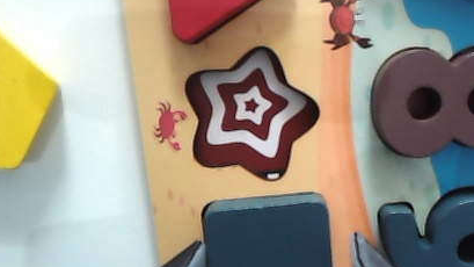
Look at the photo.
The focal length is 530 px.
Query: From where this photo was taken, how far away is the star cut-out @ column 252, row 108? Answer in a sentence.
Result: I'd say 5.6 in.
Query: Based on this photo, what's the distance between the star cut-out @ column 252, row 108 and the cube @ column 269, row 259? Tell me briefly.
Result: About 1.6 in, straight-line.
Query: Judging by the image, how wide do you think the star cut-out @ column 252, row 108 is? Tell me briefly.
Result: The star cut-out @ column 252, row 108: about 1.3 in.
